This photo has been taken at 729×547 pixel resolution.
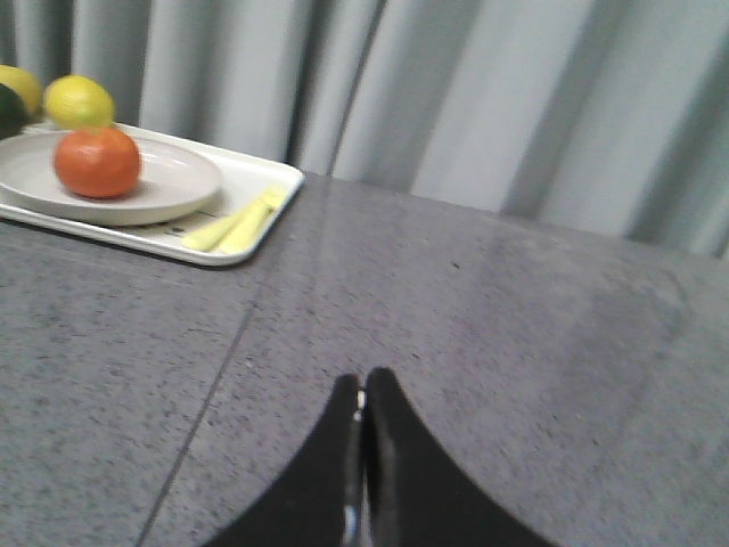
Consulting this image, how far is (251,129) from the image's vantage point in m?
0.694

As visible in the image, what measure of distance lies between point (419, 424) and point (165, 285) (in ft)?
1.179

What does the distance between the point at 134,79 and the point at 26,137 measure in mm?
182

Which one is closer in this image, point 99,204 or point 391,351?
point 391,351

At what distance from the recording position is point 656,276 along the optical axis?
620mm

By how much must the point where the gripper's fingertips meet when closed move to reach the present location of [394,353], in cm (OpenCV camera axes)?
(1.8, 3.3, 27.5)

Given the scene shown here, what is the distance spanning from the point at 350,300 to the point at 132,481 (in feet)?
0.728

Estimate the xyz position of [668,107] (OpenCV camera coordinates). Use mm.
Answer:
(340, -174, 639)

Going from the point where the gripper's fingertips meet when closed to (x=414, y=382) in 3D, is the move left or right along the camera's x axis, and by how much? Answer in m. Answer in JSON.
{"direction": "right", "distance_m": 0.029}

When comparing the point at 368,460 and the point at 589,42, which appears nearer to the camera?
the point at 368,460

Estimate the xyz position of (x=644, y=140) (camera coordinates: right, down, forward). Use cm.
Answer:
(32.3, -14.1, 65.9)

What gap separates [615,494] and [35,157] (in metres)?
0.573

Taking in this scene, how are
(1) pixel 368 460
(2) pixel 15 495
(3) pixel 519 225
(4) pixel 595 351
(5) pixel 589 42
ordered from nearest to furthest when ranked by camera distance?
1. (1) pixel 368 460
2. (2) pixel 15 495
3. (4) pixel 595 351
4. (5) pixel 589 42
5. (3) pixel 519 225

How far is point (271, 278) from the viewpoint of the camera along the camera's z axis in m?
0.454

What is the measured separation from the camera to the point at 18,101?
22.96 inches

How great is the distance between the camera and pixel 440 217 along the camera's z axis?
2.199 feet

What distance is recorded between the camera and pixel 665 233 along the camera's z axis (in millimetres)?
722

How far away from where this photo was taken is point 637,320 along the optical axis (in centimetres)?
51.1

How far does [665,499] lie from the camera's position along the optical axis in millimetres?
314

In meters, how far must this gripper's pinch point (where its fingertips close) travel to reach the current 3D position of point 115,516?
0.185

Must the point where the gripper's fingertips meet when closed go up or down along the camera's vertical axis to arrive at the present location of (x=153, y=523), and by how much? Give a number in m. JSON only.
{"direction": "down", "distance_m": 0.082}

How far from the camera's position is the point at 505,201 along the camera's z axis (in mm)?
704

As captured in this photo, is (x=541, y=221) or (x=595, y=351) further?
(x=541, y=221)

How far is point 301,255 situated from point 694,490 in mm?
337

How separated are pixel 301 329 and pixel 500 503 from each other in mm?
174

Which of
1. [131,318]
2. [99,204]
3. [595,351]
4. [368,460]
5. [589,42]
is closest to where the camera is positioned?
[368,460]

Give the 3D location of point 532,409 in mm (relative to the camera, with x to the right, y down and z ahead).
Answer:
(107, 96, 365)
